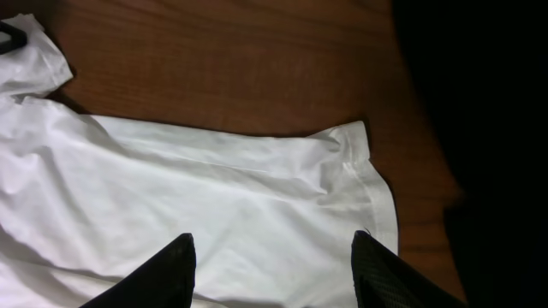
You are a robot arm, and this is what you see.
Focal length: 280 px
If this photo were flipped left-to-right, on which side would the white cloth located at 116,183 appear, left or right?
right

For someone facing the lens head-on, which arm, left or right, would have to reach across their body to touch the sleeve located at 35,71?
left

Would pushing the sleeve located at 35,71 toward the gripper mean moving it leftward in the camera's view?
no

